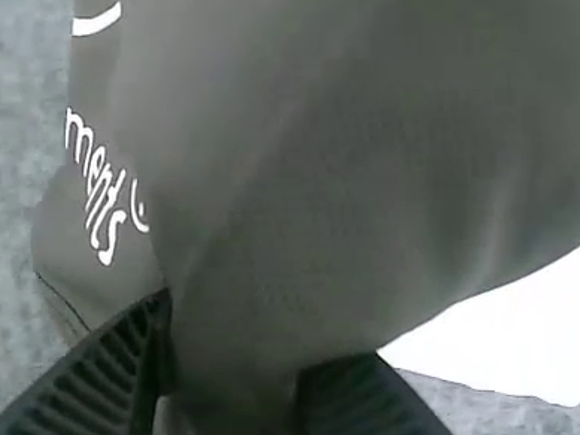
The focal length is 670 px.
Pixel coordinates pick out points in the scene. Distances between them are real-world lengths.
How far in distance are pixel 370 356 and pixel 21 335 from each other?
177mm

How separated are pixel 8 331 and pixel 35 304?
14 millimetres

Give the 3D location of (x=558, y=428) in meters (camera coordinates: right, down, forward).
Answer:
(0.114, 0.090, 0.294)

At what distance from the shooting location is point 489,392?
0.28 meters

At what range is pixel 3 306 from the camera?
0.24 meters

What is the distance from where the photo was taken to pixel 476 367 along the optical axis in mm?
266

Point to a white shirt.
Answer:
(531,329)

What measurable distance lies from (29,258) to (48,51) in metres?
0.07

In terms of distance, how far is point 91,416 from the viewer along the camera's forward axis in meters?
0.10

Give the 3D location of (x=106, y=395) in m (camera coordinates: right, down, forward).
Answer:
(-0.027, 0.026, 0.099)

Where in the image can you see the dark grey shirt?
[376,110]

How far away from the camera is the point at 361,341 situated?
0.377ft

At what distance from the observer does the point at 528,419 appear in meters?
0.29

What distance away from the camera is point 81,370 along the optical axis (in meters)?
0.10

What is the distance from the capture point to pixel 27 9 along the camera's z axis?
0.740 ft
